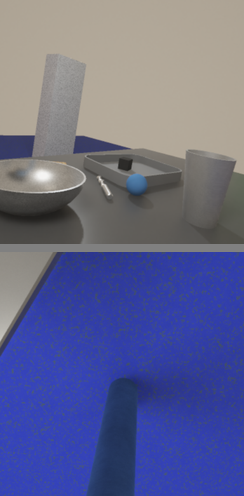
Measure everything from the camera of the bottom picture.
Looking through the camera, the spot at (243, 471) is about 1173 millimetres away.
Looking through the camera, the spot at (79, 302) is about 991 millimetres away.
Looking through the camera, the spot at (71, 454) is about 1186 millimetres away.
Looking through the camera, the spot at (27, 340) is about 1041 millimetres away.
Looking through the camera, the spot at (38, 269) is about 250 millimetres away.
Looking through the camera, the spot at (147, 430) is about 1134 millimetres away.
